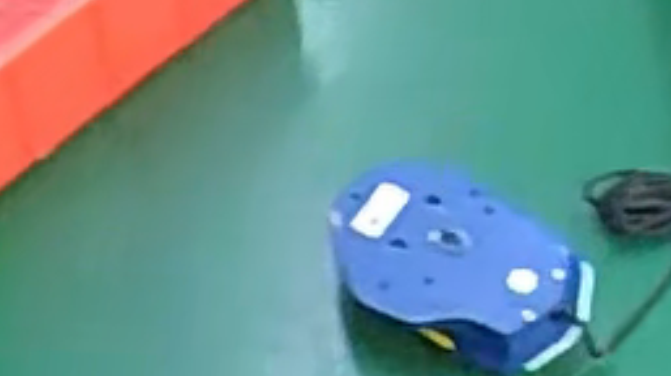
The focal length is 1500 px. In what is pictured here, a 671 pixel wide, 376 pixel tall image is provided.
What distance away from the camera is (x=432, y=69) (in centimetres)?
75.9

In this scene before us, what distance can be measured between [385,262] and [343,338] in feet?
0.13

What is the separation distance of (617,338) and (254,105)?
225mm

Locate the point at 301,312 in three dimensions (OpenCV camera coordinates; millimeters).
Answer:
(-15, 55, 670)

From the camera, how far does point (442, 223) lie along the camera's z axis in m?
0.66

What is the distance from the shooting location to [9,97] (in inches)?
27.83

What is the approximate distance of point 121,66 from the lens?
75.7cm

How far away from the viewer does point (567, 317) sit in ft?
2.04

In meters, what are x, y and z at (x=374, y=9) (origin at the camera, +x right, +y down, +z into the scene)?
(0.021, -0.097, 0.808)

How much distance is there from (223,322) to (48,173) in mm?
147

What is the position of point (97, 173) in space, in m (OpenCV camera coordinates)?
(-0.122, -0.007, 0.772)

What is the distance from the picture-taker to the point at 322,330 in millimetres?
662

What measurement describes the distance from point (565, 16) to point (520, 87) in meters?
0.06

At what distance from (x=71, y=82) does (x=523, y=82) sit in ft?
0.73

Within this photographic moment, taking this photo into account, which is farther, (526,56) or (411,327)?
(526,56)

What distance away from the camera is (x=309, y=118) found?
75.3cm

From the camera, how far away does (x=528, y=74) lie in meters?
0.74

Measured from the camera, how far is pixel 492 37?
0.77m

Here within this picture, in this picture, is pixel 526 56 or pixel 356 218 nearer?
pixel 356 218

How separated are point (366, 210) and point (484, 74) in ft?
0.41
